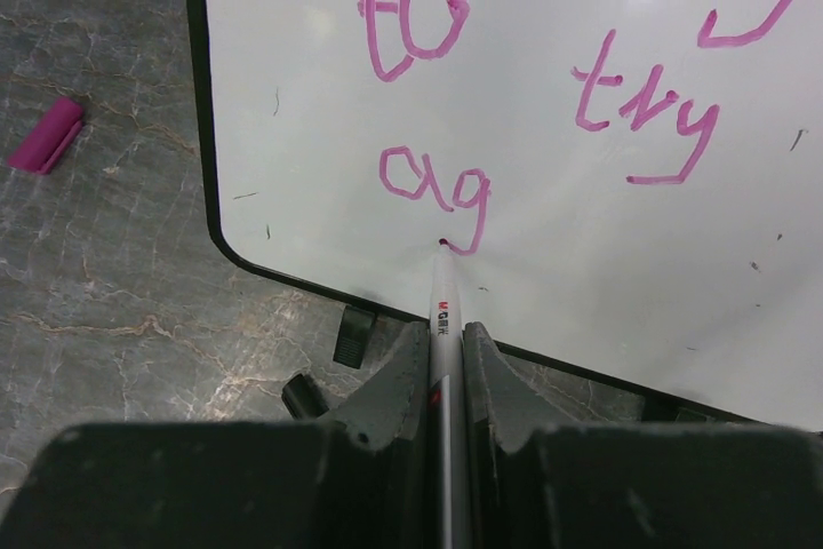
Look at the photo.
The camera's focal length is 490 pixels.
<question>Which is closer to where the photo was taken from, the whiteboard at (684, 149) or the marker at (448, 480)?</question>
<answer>The marker.</answer>
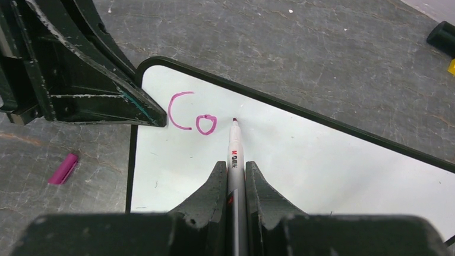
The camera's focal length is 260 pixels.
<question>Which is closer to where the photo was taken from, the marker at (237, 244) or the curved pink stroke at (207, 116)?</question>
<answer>The marker.</answer>
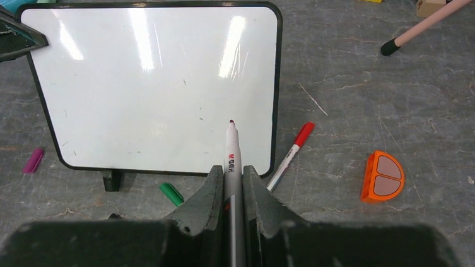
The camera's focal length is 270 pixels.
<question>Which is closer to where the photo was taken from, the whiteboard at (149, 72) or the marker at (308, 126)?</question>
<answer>The whiteboard.</answer>
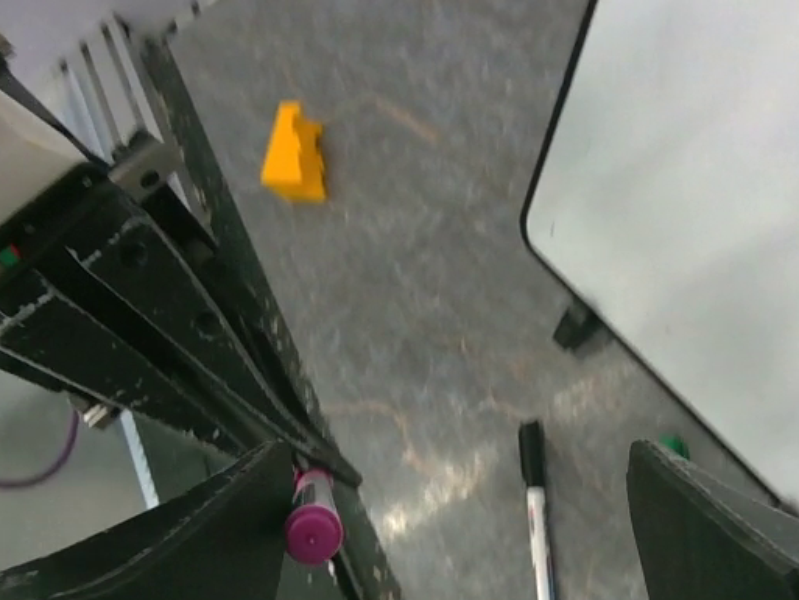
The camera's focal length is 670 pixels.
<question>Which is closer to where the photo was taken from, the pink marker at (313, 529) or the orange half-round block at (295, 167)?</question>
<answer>The pink marker.</answer>
